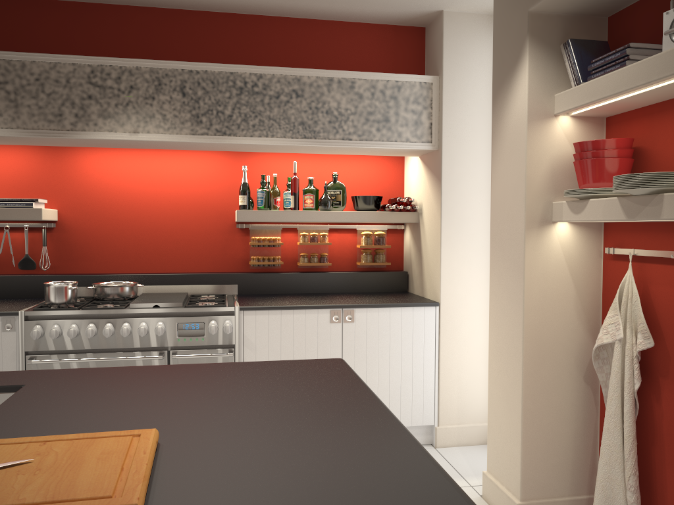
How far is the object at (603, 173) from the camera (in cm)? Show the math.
Edge pixels: (574, 169), (632, 167)
Actual size ≈ 27.1 cm
Size in pixels = sqrt((632 - 574)^2 + (169 - 167)^2) = 58 px
Focal length ≈ 580 px
Distance from the camera = focal length * actual size / size in pixels = 580 * 27.1 / 58 = 271.0 cm
